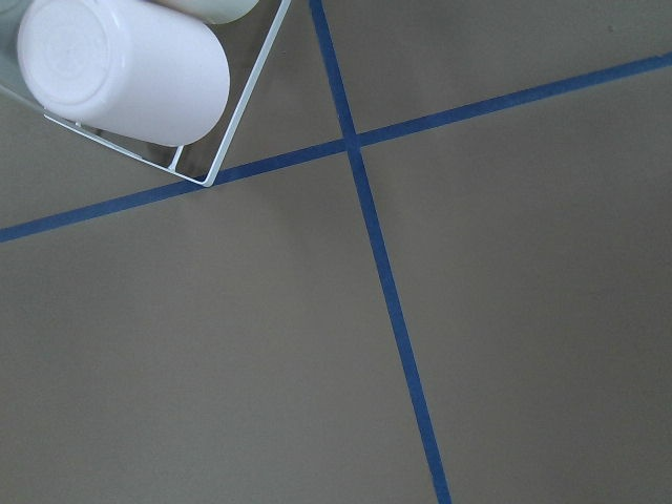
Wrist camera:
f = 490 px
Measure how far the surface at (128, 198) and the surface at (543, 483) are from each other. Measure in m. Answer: 0.376 meters
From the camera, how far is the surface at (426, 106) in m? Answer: 0.363 meters
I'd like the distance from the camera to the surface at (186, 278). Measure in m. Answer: 0.369 meters
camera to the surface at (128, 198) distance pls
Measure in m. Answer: 0.371 meters
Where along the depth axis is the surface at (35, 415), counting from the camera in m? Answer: 0.373 meters
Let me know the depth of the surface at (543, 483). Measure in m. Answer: 0.359 meters
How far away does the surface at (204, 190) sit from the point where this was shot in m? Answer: 0.369 meters
